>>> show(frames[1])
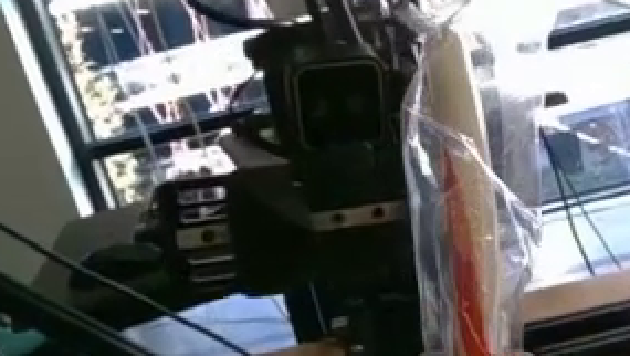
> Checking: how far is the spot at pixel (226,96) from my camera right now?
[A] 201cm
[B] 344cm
[B]
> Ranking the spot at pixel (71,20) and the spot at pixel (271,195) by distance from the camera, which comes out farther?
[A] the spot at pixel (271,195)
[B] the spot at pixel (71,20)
[B]
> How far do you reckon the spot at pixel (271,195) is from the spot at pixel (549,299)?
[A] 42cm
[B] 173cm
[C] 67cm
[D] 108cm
[A]
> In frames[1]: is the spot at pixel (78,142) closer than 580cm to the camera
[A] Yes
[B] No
[A]
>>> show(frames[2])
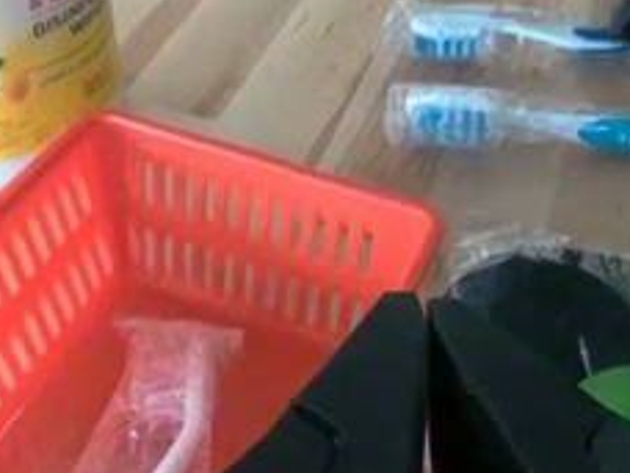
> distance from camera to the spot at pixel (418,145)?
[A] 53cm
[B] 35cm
[B]
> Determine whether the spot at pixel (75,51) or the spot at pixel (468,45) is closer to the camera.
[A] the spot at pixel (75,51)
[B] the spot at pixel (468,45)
[A]
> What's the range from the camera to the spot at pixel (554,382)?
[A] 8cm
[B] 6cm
[A]
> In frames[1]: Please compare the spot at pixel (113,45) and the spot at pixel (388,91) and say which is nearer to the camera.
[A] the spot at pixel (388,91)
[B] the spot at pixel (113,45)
[A]
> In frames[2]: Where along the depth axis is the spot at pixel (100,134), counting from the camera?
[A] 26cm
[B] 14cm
[A]
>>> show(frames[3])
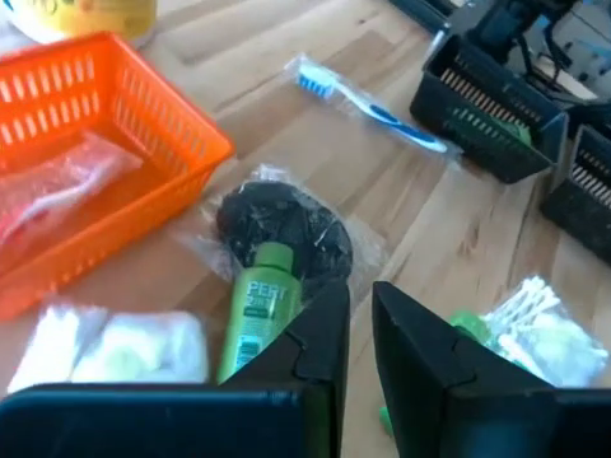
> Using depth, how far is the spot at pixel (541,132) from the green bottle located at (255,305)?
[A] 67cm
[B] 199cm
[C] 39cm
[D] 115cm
[C]
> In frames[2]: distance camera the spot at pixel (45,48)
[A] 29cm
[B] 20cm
[A]
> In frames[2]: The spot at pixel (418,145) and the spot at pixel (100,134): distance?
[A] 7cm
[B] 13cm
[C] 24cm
[B]
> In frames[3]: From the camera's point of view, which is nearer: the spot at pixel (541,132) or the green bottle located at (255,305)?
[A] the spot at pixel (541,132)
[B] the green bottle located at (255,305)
[B]
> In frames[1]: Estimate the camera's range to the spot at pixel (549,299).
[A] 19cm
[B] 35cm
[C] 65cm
[C]
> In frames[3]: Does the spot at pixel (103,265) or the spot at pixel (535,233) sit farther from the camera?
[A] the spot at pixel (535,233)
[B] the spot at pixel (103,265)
[A]
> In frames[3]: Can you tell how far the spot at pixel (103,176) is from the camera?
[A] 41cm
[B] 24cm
[B]
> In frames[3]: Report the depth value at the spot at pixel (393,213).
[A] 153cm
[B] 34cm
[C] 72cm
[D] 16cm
[B]
